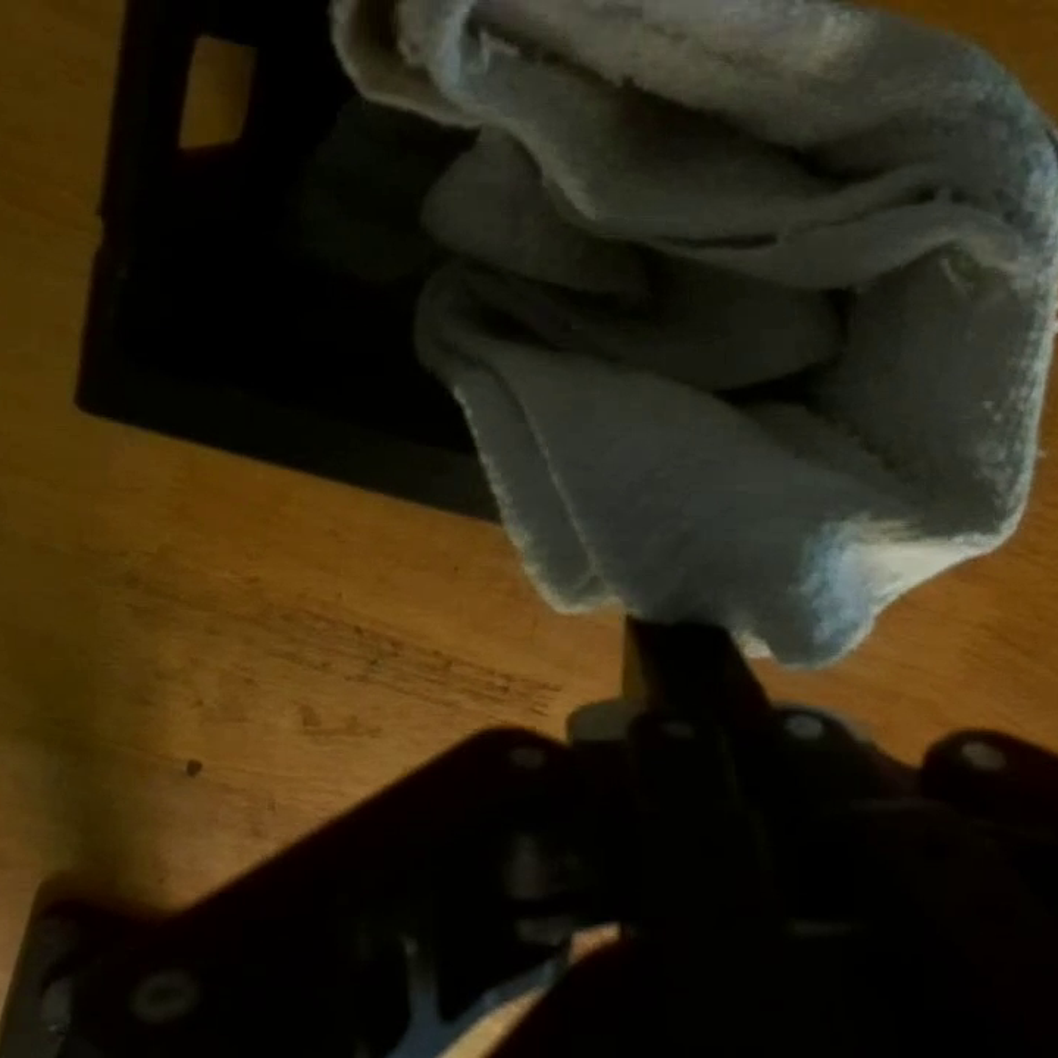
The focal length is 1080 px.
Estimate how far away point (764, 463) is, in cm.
16.5
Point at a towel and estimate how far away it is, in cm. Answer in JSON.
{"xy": [748, 207], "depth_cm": 15.4}
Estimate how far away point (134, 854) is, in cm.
36.9
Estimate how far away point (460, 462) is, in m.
0.171
